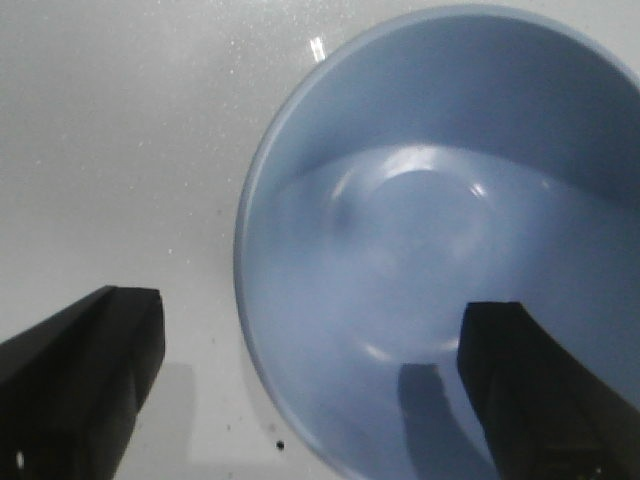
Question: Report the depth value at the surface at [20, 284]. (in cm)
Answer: 18.1 cm or so.

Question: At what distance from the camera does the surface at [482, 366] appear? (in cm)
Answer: 9.5 cm from the camera.

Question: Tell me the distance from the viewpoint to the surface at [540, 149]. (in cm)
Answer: Depth: 17.7 cm.

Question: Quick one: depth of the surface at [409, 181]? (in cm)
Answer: About 19.3 cm.

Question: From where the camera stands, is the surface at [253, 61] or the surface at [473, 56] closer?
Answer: The surface at [473, 56].

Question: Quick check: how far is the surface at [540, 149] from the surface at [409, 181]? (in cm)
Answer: roughly 4.8 cm

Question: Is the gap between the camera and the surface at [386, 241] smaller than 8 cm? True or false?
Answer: False

